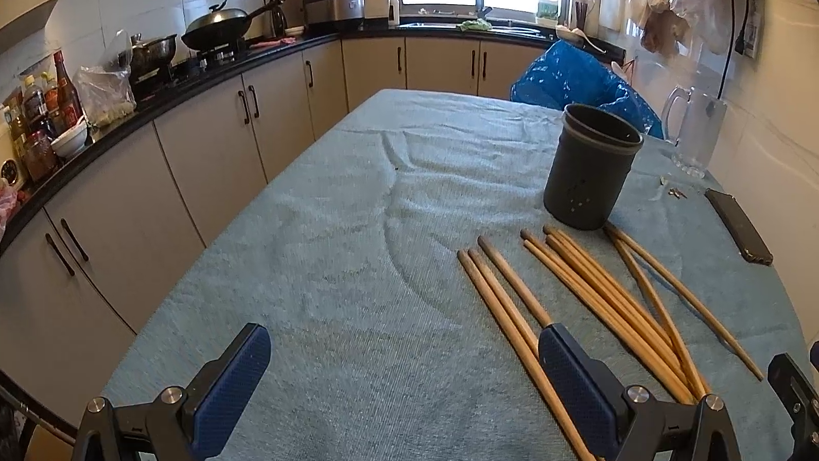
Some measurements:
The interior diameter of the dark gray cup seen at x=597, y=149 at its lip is 7.2 centimetres.
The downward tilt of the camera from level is 40 deg.
